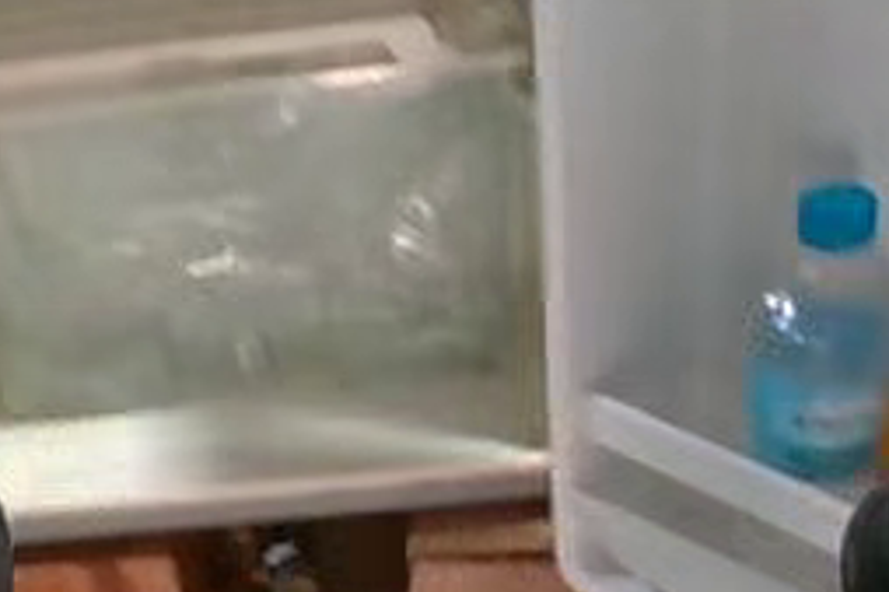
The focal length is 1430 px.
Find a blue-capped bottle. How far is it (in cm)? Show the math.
Position in the image: (827, 327)
Edge pixels: (799, 478), (858, 183)
Span in pixels = √((858 − 799)² + (478 − 183)²) = 301 px
Actual span ≈ 12.3 cm
Distance from the camera = focal length × actual span / span in pixels = 1430 × 12.3 / 301 = 58.4 cm
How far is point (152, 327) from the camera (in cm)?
91.4
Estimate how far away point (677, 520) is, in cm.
63.2
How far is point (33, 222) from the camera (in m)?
0.861
